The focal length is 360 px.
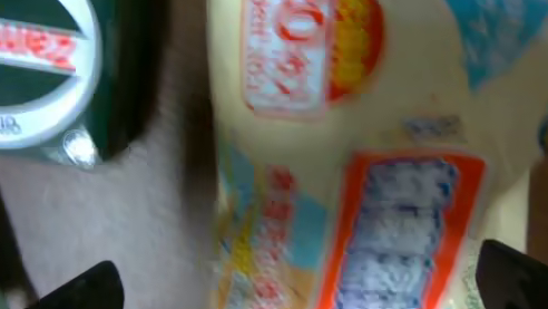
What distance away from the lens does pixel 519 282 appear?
0.076 meters

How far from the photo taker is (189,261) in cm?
13.9

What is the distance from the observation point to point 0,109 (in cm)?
9.4

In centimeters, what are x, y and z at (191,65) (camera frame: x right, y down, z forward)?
(-2.8, -3.1, 12.4)

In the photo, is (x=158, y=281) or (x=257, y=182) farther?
(x=158, y=281)

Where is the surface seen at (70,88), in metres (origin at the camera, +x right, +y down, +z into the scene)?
(-0.053, -0.017, 0.095)

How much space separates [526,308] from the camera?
0.247ft

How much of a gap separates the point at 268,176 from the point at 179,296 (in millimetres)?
72

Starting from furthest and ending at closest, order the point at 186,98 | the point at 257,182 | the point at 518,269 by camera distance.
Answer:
the point at 186,98 → the point at 257,182 → the point at 518,269

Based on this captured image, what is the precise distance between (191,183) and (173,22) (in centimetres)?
5.6

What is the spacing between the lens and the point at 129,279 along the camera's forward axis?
13.8cm

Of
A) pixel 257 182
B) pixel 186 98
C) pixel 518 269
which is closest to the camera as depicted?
pixel 518 269

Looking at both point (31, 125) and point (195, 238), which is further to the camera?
point (195, 238)

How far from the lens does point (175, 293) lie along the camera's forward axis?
141 millimetres

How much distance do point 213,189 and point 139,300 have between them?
52 mm

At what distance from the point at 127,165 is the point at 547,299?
0.124 m

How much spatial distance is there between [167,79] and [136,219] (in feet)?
0.170

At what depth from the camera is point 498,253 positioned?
0.085 m

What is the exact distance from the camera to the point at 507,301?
0.082m

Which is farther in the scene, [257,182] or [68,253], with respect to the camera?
[68,253]

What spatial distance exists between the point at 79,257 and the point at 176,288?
0.121 ft

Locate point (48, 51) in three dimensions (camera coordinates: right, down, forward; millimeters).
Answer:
(-57, -26, 93)

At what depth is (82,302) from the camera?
0.264ft
